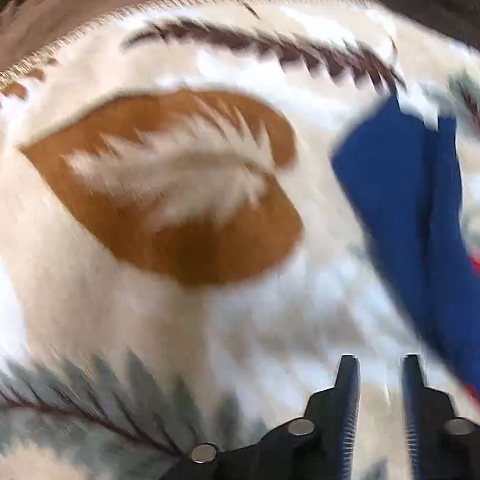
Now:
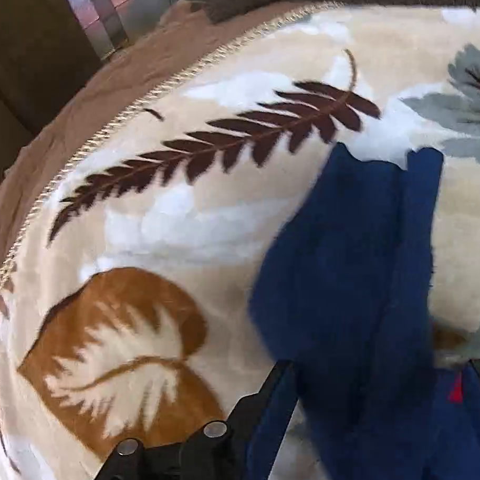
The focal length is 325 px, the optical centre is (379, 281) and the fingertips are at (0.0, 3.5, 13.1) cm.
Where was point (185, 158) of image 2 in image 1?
[276, 46]
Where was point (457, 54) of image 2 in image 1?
[455, 72]
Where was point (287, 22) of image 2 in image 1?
out of view
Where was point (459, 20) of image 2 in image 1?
[459, 51]
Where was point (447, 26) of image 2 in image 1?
[451, 52]
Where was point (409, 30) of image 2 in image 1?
[429, 44]
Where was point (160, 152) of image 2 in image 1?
[254, 34]
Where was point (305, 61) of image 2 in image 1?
[364, 31]
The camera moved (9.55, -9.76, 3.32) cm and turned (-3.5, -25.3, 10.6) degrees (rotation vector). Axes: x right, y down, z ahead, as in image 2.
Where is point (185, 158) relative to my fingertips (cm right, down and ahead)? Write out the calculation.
Match in image 1: (276, 46)
Lens distortion: large, but it mostly cancels out here
Without the rotation = (276, 46) rotated by (3.5, 25.3, -10.6) degrees = (379, 41)
Parallax in x = 379 - 185 = 194 px
Pixels from centre = 379 - 379 = 0 px
Depth = (focal length * move right - pixels from centre * move ahead) / parallax = (325 * 9.55 - 0 * 3.32) / 194 = (3103.75 - 0) / 194 = 3103.75 / 194 = 16.0 cm
Right of the camera ~ -11.7 cm
Down from the camera ~ -7.4 cm
From the fingertips = (right, down, depth) - fingertips = (-11.7, -7.4, 16.0) - (0.0, 3.5, 13.1) = (-11.7, -10.9, 2.9) cm
If I closed now, would that point be between the fingertips? no
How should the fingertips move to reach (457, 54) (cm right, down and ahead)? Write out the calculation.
Match in image 1: (455, 72)
Lens distortion: large, but it mostly cancels out here
Without the rotation = (455, 72) rotated by (3.5, 25.3, -10.6) degrees = (586, -35)
Parallax in x = 586 - 457 = 129 px
Pixels from centre = 586 - 379 = 207 px
Depth = (focal length * move right - pixels from centre * move ahead) / parallax = (325 * 9.55 - 207 * 3.32) / 129 = (3103.75 - 687.24) / 129 = 2416.51 / 129 = 18.7 cm
Right of the camera ~ 5.6 cm
Down from the camera ~ -16.4 cm
From the fingertips = (right, down, depth) - fingertips = (5.6, -16.4, 18.7) - (0.0, 3.5, 13.1) = (5.6, -19.9, 5.6) cm
If I closed now, would that point be between the fingertips? no
